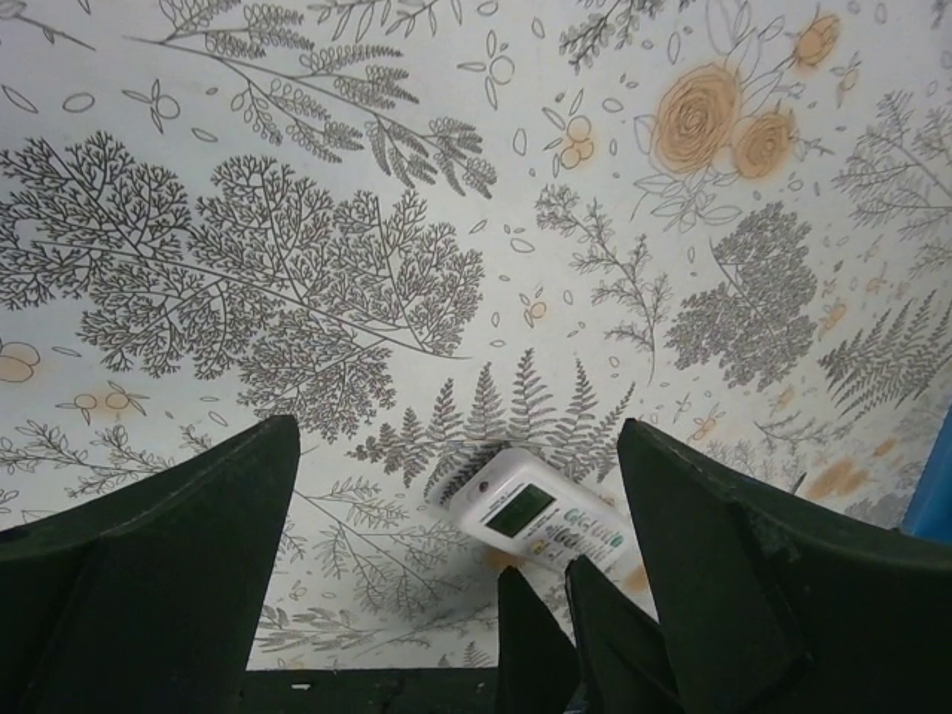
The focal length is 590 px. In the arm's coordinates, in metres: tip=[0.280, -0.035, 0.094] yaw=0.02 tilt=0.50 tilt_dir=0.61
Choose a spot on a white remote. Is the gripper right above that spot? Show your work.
White remote: at (521, 506)
Spot straight below the gripper: (370, 299)
Error right in the picture ≈ 0.058 m
Error up in the picture ≈ -0.114 m
Picture right, in the arm's axes = (cos(yaw), sin(yaw)) = (cos(0.02), sin(0.02)) = (1.000, 0.020)
Picture up, in the arm's axes = (-sin(yaw), cos(yaw)) = (-0.020, 1.000)
Move = error right × picture right + error up × picture up = 0.058 × (1.000, 0.020) + (-0.114) × (-0.020, 1.000) = (0.060, -0.113) m
New position = tip + move = (0.280, -0.035) + (0.060, -0.113) = (0.340, -0.148) m
Distance to move = √(0.060² + (-0.113)²) = 0.128 m
Lined up (within 0.02 m)? 0.128 ≥ 0.02, so no
